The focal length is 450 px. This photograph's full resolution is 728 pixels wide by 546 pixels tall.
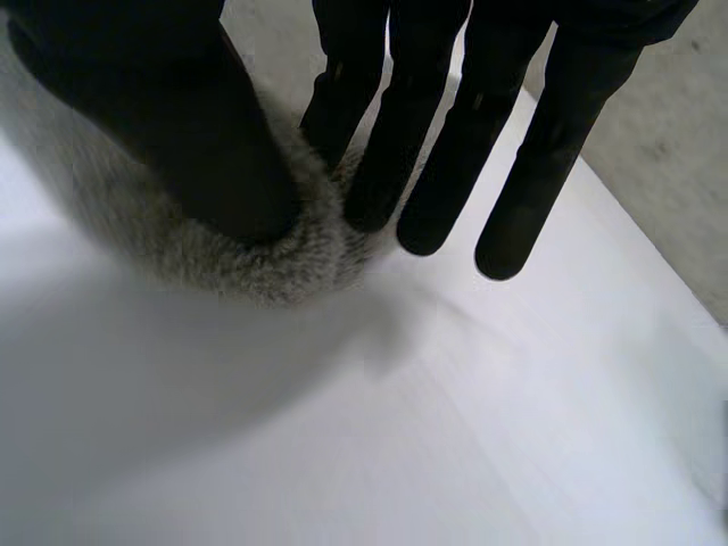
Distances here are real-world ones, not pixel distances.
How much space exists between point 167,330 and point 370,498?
0.082m

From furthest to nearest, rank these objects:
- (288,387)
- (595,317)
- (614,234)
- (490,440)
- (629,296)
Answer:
(614,234)
(629,296)
(595,317)
(490,440)
(288,387)

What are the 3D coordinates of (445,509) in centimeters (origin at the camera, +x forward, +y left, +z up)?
(15.3, -2.9, -8.3)

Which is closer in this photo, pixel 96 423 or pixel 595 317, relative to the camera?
pixel 96 423

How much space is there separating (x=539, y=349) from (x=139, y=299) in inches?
8.00

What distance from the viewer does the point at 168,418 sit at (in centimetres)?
12.8

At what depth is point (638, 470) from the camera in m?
0.241

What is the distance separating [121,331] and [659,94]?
65.6 cm

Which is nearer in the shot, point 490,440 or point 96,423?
point 96,423

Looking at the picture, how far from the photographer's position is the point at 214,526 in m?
0.120

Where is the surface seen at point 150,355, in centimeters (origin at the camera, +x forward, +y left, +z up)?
(13.1, 6.2, -2.5)

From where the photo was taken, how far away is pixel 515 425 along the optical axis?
200mm

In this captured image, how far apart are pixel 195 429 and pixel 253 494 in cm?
2.5

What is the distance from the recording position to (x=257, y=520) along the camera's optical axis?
0.126 metres

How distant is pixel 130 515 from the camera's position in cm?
11.3

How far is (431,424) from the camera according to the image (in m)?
0.172

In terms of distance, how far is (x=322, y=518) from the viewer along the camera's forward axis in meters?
0.131

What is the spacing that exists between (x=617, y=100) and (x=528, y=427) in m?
0.542

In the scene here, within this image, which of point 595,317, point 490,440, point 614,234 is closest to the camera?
point 490,440

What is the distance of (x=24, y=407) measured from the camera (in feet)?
0.373

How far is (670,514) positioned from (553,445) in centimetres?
9.3

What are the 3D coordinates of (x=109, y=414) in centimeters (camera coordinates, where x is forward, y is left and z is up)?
(12.2, 6.8, -4.0)

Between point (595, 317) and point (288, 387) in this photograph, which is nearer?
point (288, 387)
